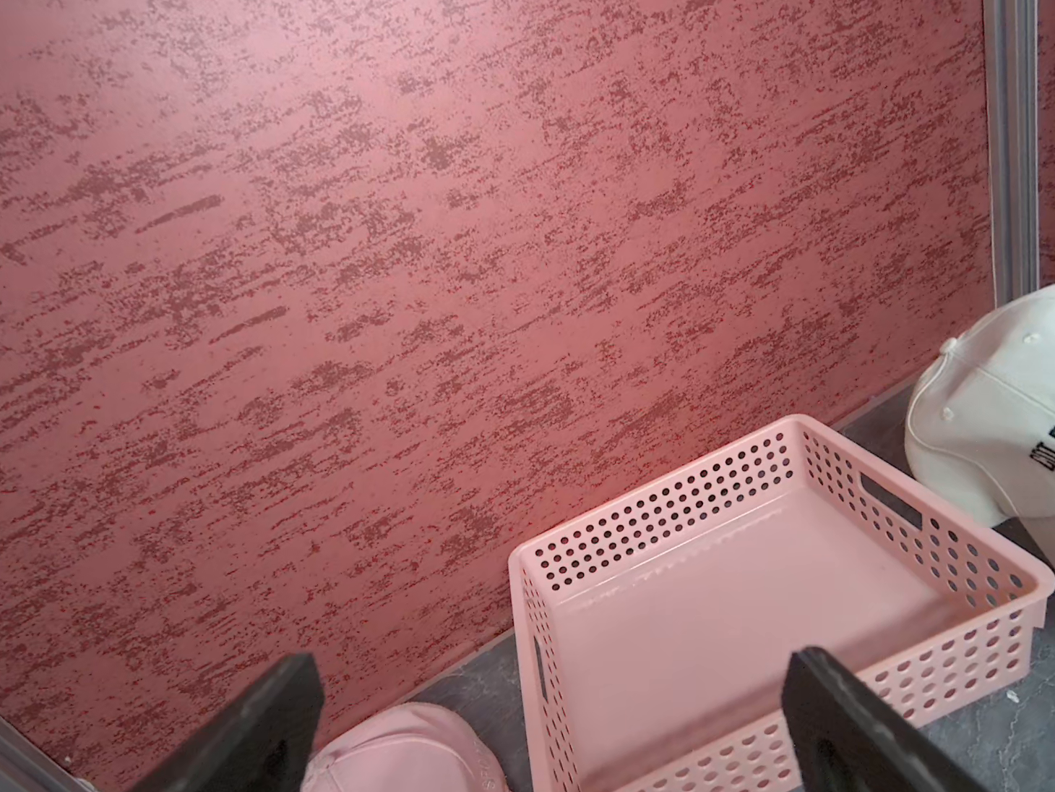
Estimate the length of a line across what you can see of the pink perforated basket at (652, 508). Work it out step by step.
Physical size ≈ 34.1 cm
Edge pixels: (526, 730), (968, 517)
Size in the image = √((968 − 526)² + (730 − 517)²) = 491 px
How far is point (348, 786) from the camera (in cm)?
33.6
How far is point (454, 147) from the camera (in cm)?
41.5
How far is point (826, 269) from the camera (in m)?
0.577
